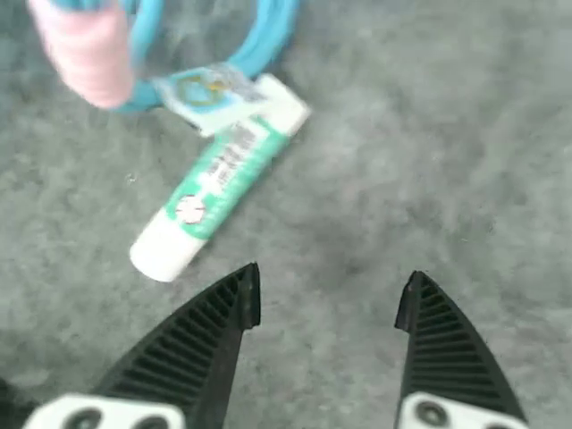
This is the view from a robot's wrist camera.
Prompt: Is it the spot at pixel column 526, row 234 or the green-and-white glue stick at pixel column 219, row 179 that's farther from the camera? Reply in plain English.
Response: I think the spot at pixel column 526, row 234.

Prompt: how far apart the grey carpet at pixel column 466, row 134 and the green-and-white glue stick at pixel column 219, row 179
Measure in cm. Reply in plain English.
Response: They're about 9.3 centimeters apart.

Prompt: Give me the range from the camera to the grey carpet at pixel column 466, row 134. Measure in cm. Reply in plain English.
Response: Somewhere near 15.2 centimeters.

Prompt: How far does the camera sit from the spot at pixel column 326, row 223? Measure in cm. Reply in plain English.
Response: Roughly 16.0 centimeters from the viewpoint.

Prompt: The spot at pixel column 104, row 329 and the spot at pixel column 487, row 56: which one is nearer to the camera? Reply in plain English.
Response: Should be the spot at pixel column 487, row 56.

